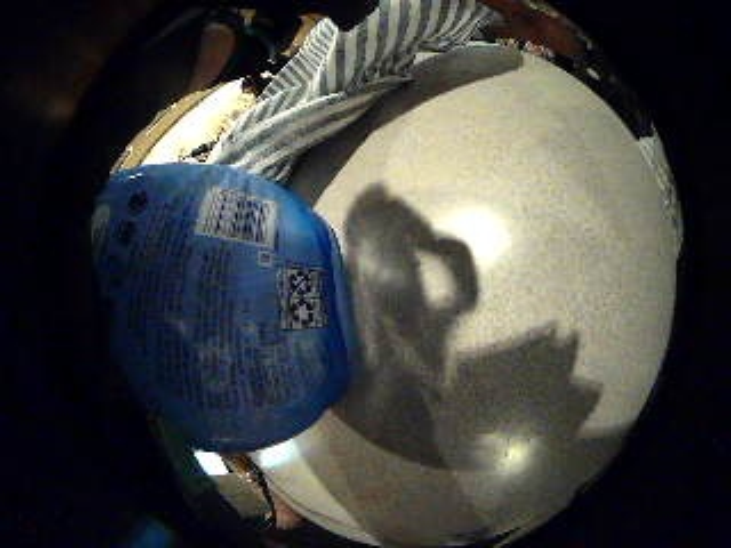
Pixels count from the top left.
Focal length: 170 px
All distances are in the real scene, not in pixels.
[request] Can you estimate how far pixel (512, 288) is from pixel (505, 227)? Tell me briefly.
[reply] Close to 22 millimeters.
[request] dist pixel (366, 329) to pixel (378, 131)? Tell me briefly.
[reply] 127 millimeters or so.
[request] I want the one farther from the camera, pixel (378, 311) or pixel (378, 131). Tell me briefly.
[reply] Probably pixel (378, 131).
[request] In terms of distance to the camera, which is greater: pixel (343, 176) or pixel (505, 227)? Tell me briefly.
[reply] My answer is pixel (343, 176).
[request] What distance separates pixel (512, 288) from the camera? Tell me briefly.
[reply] That's 47 millimeters.
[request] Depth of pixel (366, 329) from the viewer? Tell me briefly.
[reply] Pixel (366, 329) sits about 78 millimeters away.
